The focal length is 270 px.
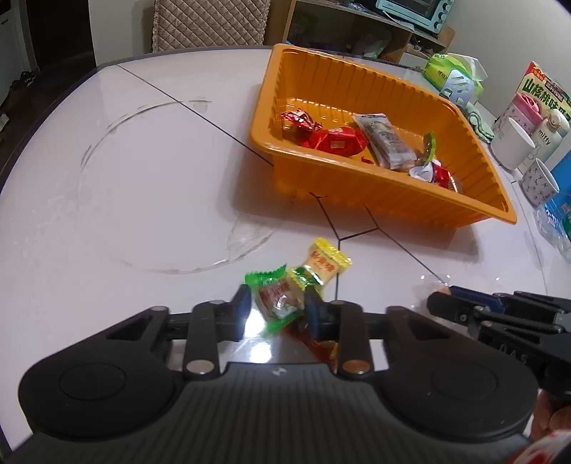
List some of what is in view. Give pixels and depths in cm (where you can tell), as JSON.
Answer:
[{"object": "green-wrapped candy", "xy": [274, 297], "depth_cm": 16.8}, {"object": "orange tray", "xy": [356, 192], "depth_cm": 21.9}, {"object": "red snack packet", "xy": [318, 344]}, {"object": "tissue pack", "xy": [438, 68], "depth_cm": 49.6}, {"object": "yellow candy", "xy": [321, 263], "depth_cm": 18.7}]

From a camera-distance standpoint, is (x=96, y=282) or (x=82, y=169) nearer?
(x=96, y=282)

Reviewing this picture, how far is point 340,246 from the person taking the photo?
0.711ft

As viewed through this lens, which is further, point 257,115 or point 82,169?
point 82,169

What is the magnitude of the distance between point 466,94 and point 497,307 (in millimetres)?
450

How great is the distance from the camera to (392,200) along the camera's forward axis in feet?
0.720

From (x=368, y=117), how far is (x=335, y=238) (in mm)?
173

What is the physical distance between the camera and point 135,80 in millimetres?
297

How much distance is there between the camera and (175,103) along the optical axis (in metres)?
0.278

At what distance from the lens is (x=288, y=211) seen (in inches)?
8.86

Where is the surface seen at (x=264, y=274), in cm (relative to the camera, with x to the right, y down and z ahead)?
(-1.0, 3.4, 18.2)

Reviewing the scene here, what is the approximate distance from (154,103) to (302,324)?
289 millimetres

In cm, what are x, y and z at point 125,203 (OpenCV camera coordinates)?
(-12.9, -1.8, 19.7)

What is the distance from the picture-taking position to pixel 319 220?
8.91 inches

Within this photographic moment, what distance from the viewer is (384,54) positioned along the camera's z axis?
3.364ft

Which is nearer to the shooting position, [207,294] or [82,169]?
[207,294]

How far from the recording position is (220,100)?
0.294m

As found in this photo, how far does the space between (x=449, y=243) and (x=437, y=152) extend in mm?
150
